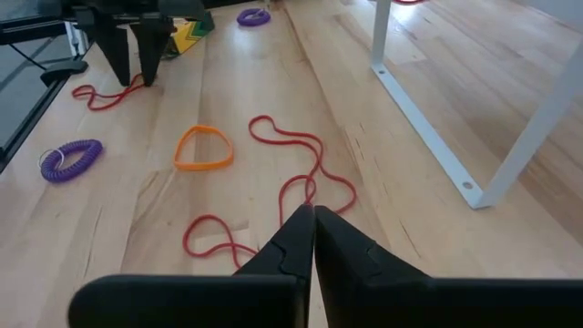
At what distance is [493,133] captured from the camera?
25.3 cm

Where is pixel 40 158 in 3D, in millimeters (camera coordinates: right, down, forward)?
(-252, -8, 297)

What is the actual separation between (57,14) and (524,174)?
1.591 feet

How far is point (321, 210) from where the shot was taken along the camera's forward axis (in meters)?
0.10

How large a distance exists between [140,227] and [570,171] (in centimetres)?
32.7

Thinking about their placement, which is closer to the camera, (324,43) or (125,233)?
(125,233)

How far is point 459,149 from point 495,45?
203mm

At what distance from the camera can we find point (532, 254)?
17.9 cm

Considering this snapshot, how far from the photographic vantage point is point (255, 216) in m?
0.22

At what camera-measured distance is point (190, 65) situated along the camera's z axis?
1.318 feet

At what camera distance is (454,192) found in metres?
0.22

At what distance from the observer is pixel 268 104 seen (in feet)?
1.04

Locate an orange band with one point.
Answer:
(204, 148)

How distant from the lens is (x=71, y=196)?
0.841 feet

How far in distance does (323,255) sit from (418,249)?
131 mm

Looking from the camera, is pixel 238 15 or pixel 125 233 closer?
pixel 125 233

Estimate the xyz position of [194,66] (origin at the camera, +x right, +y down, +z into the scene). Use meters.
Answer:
(-0.127, -0.136, 0.398)

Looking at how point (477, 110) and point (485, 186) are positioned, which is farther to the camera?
point (477, 110)
